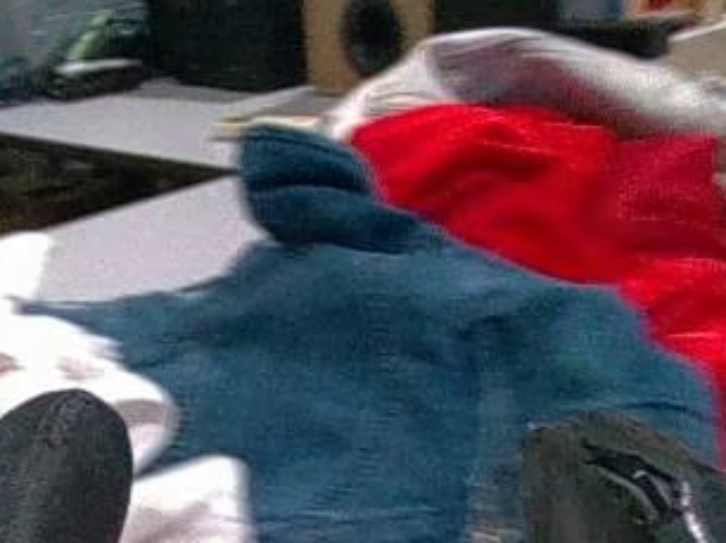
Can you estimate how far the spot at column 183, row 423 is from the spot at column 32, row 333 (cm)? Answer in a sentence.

The real-world distance between the spot at column 32, row 333 and the spot at column 183, row 423 is approximately 14.7 centimeters.

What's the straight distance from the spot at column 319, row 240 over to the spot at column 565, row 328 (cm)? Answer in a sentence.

The distance separating the spot at column 319, row 240 and the spot at column 565, row 328 is roughly 13.3 centimeters.

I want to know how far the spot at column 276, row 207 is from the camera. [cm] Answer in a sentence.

From where the picture was taken, the spot at column 276, row 207 is about 42.0 centimeters away.

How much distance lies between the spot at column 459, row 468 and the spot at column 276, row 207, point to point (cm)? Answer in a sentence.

The direct distance between the spot at column 459, row 468 and the spot at column 276, row 207 works out to 15.0 centimeters.

